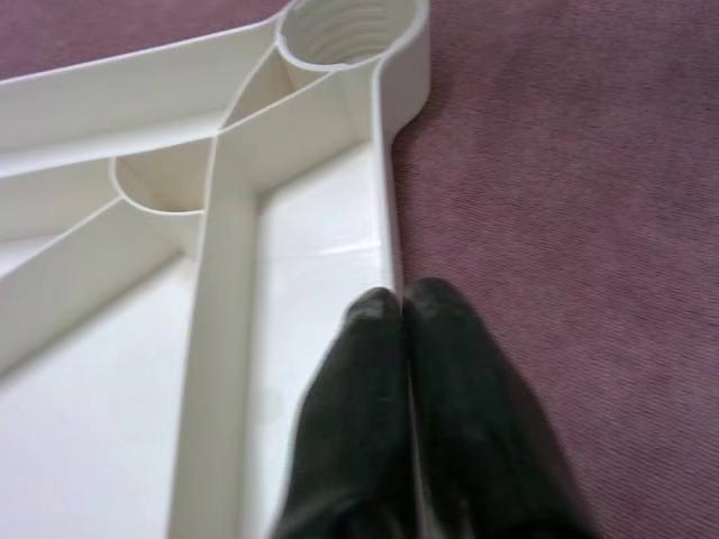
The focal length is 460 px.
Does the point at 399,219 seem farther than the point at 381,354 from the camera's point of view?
Yes

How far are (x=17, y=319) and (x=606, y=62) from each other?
255 millimetres

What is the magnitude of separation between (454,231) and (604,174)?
0.06 metres

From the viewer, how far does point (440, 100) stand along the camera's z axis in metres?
0.20

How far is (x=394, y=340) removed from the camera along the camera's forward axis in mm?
73

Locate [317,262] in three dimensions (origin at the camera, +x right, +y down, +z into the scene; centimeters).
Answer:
(-1.6, -0.2, 16.1)

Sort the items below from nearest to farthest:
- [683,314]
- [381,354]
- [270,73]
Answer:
[381,354] < [683,314] < [270,73]

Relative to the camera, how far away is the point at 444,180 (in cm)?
17.8

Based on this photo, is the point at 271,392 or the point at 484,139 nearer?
the point at 271,392

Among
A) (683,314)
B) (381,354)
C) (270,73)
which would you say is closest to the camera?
(381,354)

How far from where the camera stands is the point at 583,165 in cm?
16.7

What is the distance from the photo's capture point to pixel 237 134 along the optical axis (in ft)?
0.53

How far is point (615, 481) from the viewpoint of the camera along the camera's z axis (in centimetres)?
12.2

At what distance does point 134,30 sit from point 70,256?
190 millimetres

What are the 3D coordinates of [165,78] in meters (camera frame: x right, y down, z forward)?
(-0.088, -0.086, 0.203)

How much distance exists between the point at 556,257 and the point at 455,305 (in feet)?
0.30

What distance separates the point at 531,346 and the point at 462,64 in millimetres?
133

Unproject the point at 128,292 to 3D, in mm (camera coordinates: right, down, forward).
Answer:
(-92, 9, 178)

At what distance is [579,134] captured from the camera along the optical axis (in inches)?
6.85

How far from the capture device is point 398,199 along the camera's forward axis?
0.593 ft

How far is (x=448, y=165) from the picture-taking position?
18.0cm

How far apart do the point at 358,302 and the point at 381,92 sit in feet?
0.33

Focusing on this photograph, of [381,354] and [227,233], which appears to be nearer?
[381,354]
